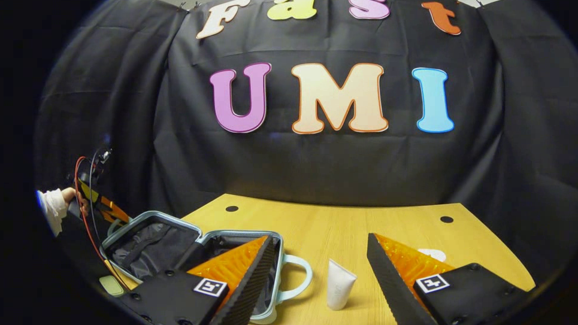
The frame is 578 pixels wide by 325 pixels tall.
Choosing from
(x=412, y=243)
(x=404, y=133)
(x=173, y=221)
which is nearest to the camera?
(x=412, y=243)

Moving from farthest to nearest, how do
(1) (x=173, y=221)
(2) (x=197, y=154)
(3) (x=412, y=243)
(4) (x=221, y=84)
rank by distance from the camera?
(2) (x=197, y=154), (4) (x=221, y=84), (1) (x=173, y=221), (3) (x=412, y=243)

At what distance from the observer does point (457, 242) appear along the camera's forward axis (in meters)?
0.390

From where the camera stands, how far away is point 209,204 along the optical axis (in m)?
0.825

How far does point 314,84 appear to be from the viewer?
27.10 inches

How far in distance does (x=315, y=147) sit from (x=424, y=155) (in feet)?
1.472

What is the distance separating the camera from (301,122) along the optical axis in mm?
727

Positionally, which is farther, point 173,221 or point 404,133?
point 404,133

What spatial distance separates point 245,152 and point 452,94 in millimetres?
950

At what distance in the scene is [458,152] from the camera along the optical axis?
586mm

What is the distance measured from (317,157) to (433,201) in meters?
0.586

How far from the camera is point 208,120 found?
830 millimetres

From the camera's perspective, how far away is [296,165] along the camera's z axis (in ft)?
2.563

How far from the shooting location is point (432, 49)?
1.729 ft

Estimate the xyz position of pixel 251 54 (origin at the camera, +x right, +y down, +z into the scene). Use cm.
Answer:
(-18.6, -53.4, 71.7)

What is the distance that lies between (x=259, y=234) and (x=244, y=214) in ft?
0.889

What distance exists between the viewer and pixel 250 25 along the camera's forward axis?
0.699 meters

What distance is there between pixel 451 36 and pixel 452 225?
0.991 metres

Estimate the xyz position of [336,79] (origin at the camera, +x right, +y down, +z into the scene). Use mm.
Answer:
(178, -371, 674)

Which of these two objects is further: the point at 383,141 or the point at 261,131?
the point at 261,131

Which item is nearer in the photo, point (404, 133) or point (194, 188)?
point (404, 133)

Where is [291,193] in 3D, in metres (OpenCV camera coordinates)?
(0.008, 0.154, 0.832)

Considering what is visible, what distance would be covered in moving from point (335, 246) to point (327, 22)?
3.295 ft
